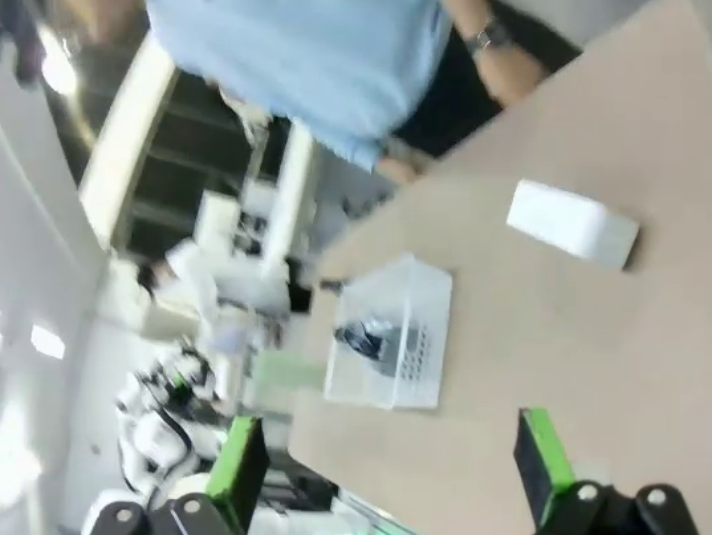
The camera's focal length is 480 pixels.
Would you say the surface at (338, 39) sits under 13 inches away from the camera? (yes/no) no
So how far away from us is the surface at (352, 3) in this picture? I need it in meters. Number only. 0.668
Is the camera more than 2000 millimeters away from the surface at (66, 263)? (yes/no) yes
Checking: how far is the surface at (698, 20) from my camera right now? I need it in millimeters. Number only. 348
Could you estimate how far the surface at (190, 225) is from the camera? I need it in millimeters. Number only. 5164
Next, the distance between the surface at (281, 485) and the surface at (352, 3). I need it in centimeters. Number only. 269.6
